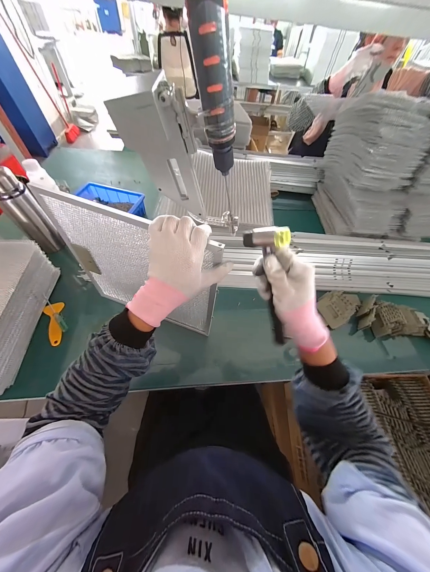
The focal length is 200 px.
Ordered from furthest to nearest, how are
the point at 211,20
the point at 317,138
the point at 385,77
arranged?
the point at 317,138 > the point at 385,77 > the point at 211,20

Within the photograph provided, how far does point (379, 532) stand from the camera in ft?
0.587

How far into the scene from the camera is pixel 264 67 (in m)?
1.959

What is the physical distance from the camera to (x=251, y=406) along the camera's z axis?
2.062 ft

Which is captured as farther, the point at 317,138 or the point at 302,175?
the point at 317,138

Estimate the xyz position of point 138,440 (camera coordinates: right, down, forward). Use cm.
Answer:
(-20.9, 42.1, 53.2)

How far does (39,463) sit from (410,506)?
15.40 inches

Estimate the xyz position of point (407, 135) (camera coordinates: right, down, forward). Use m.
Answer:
(0.559, -0.439, 0.569)

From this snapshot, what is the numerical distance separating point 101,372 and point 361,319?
0.667 m

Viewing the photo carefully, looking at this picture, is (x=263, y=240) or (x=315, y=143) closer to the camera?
(x=263, y=240)

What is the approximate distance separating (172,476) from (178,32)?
8.630ft

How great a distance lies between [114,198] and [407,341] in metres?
1.130

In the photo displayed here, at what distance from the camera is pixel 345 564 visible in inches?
6.49

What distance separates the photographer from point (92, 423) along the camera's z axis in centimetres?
26.5

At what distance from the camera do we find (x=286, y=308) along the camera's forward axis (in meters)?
0.258

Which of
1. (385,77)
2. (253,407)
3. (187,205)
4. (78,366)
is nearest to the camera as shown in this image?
(78,366)

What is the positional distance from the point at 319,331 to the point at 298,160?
3.269 feet

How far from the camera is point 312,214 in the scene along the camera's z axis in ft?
3.003

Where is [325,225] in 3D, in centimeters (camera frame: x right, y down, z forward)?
(46.2, -25.5, 81.7)

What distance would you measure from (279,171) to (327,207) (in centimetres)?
28.4

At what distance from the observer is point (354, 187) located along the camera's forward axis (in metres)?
0.662

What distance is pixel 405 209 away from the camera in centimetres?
69.4

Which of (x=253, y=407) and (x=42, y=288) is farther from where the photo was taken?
(x=253, y=407)
